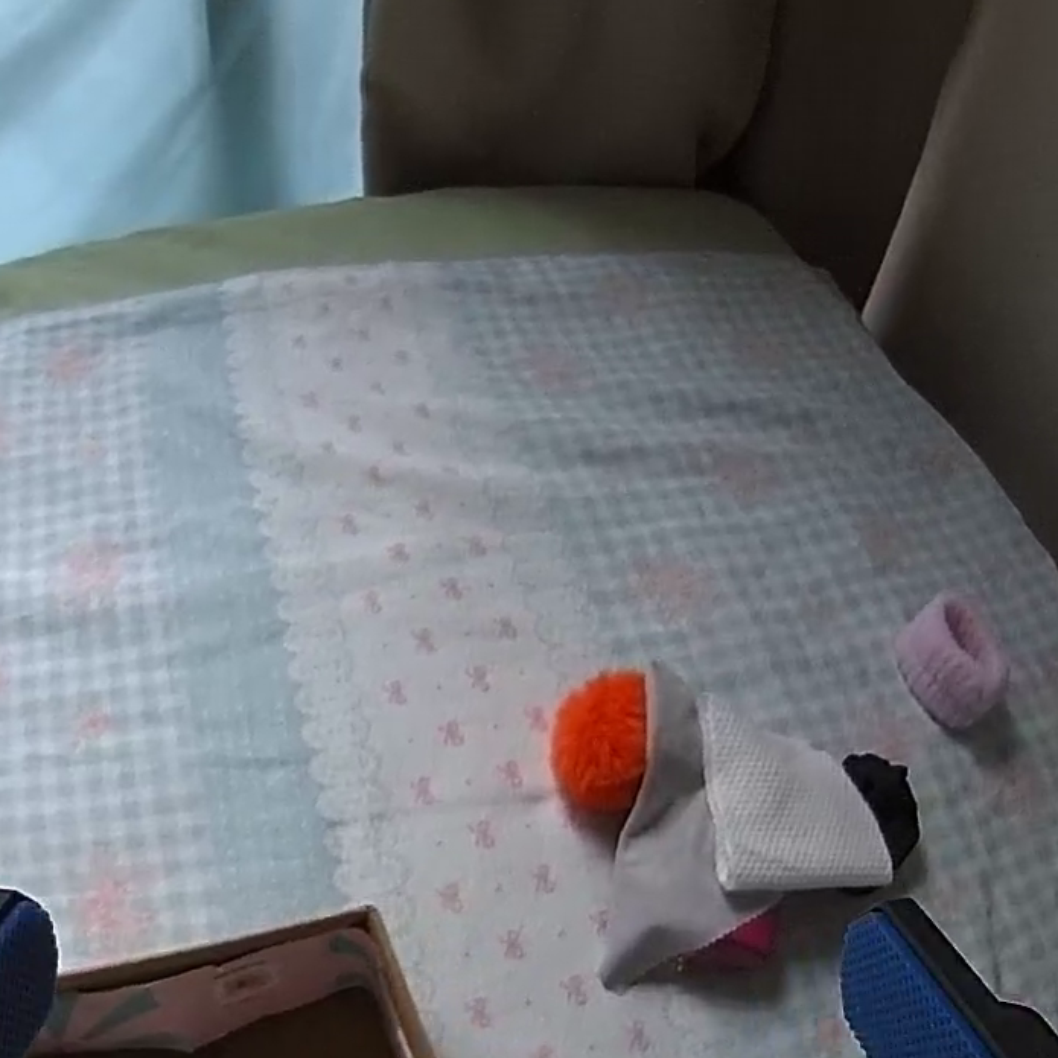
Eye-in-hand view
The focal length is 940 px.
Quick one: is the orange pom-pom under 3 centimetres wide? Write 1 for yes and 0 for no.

0

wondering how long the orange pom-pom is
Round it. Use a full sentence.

The longest measurement of the orange pom-pom is around 7 centimetres.

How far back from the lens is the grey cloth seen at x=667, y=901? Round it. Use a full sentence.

Along the camera's viewing axis, the grey cloth seen at x=667, y=901 is 43 centimetres out.

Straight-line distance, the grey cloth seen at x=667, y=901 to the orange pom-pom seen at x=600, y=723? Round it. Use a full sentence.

The actual distance between the grey cloth seen at x=667, y=901 and the orange pom-pom seen at x=600, y=723 is close to 9 centimetres.

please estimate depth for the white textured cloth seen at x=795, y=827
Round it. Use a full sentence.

From the lens, the white textured cloth seen at x=795, y=827 is about 44 centimetres away.

